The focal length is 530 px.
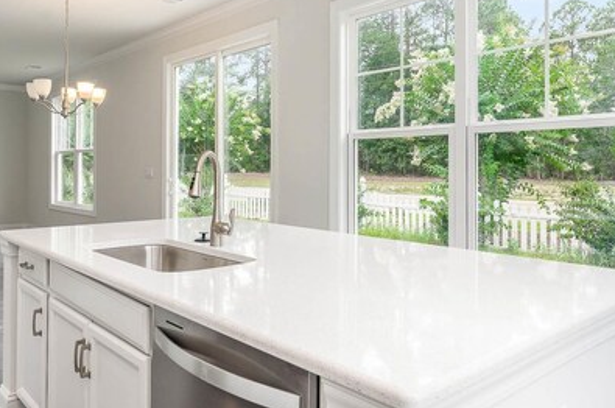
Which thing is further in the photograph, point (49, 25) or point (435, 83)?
point (49, 25)

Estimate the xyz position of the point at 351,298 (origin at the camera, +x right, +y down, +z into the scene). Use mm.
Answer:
(100, 224, 1335)

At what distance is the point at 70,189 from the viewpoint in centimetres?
768

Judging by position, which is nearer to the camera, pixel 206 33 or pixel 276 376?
pixel 276 376

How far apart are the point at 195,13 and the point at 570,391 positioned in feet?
14.9

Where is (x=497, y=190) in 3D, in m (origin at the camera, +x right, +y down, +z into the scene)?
(1.05, -0.08, 3.14)

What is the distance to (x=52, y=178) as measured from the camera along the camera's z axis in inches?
315

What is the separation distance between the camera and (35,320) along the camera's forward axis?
6.90ft

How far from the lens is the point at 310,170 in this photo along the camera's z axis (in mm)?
4024

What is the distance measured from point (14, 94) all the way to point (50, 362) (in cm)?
824

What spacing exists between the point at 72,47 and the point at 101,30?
1003 millimetres

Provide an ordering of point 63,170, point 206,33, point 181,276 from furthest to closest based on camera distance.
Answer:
point 63,170, point 206,33, point 181,276

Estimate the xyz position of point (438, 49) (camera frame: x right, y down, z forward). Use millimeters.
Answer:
(797, -962, 3335)

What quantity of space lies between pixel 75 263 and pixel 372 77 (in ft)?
8.44

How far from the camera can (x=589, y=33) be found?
275 cm

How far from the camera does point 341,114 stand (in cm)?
380

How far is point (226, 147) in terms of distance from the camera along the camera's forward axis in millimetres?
4969

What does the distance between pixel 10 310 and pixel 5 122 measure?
299 inches

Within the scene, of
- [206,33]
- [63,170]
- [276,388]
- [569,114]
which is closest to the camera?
[276,388]

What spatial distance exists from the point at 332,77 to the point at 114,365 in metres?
2.74

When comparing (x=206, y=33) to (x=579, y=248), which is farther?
(x=206, y=33)

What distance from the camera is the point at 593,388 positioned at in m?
1.37

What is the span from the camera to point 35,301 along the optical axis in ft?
6.94
